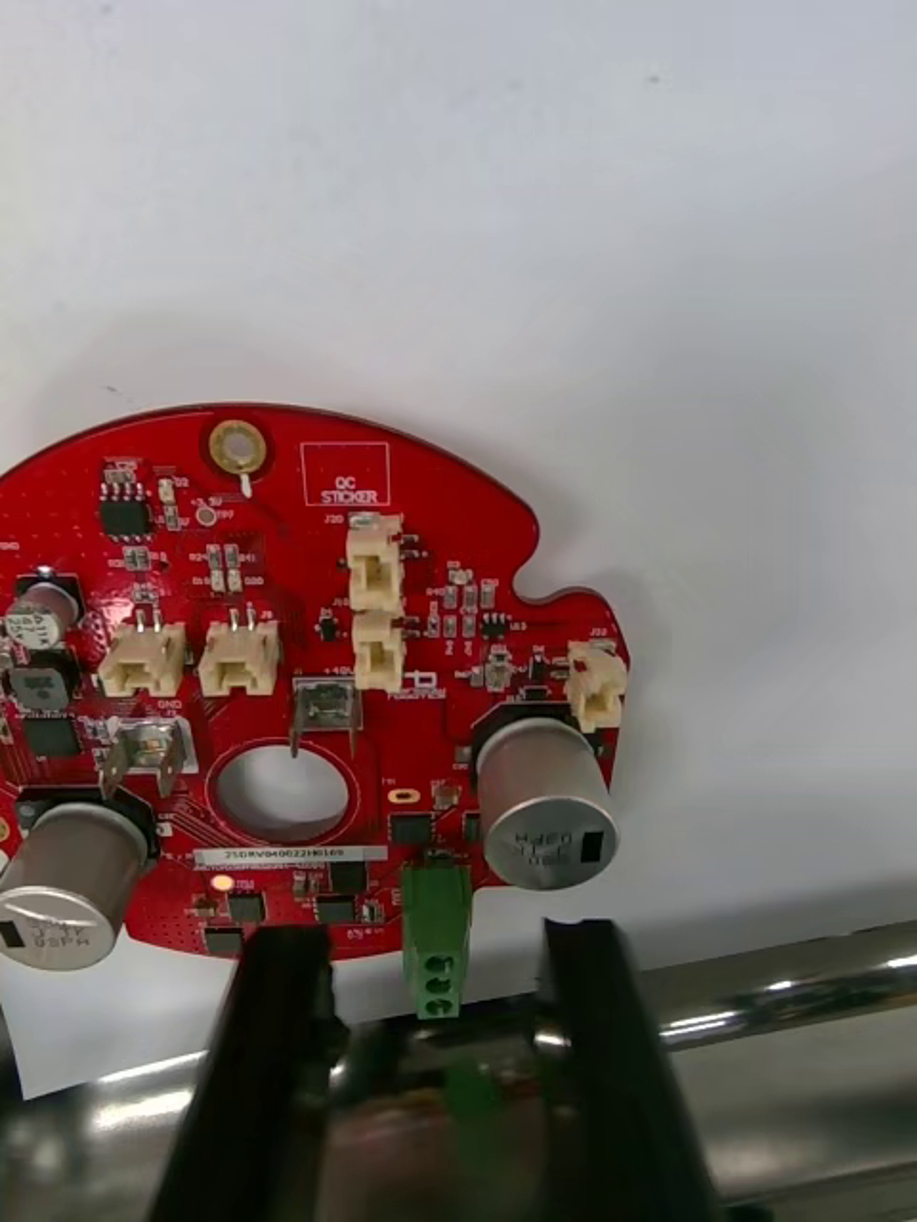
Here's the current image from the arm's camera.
Estimate depth: the green connector. Measure in centimetres. Answer in JSON.
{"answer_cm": 11}
Estimate depth: the circuit board. Measure in centimetres. Answer in JSON.
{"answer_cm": 8}
Longest visible extent of the green connector, in centimetres? Answer in JSON.
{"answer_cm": 2}
From the green connector at (438, 905), how far is the circuit board at (377, 608), in centimetres? Answer in JSON.
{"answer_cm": 5}
